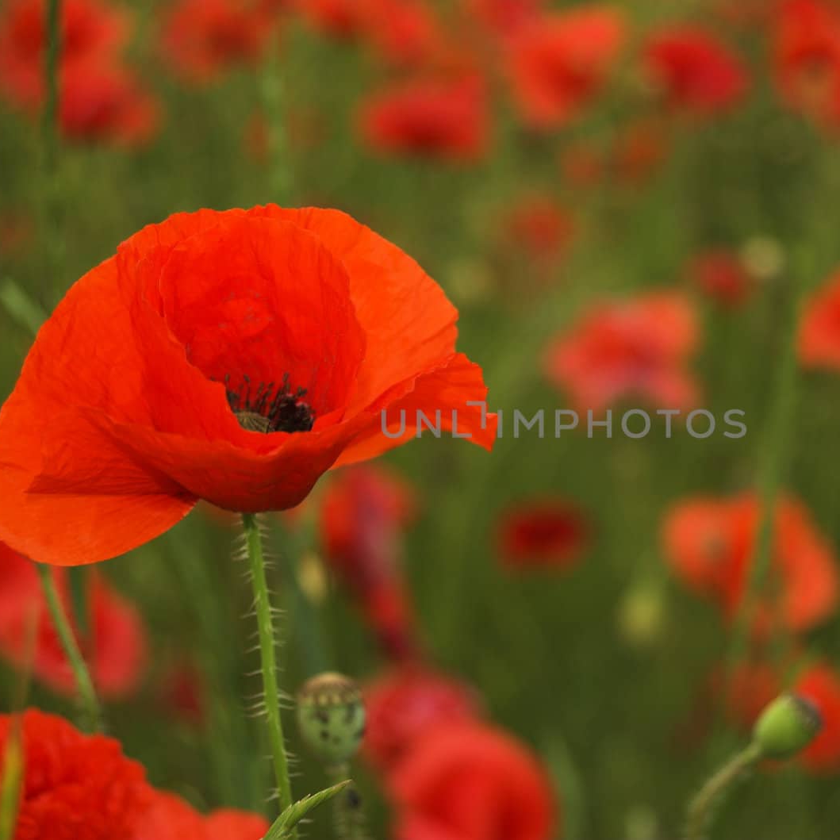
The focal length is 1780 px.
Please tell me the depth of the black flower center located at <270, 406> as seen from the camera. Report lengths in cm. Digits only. 27.7
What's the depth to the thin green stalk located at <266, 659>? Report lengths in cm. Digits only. 22.8
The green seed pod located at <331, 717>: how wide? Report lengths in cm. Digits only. 1.0
